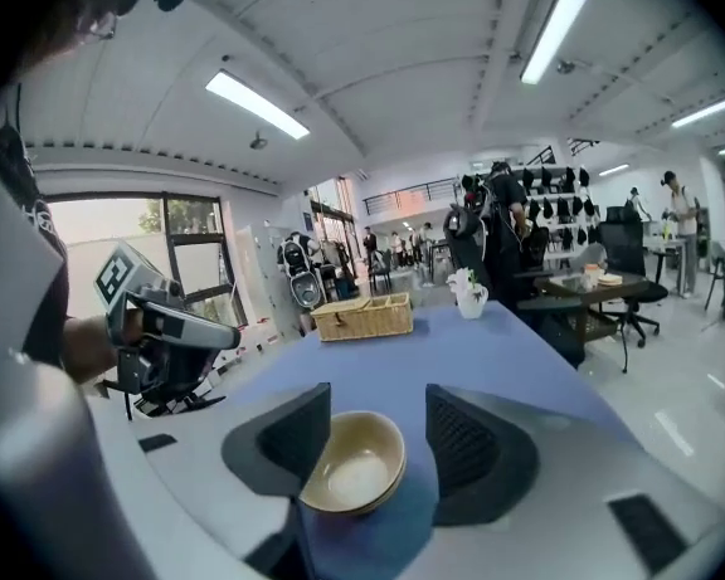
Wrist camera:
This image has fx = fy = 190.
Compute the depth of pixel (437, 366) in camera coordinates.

around 0.349 meters

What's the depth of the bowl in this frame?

around 0.177 meters

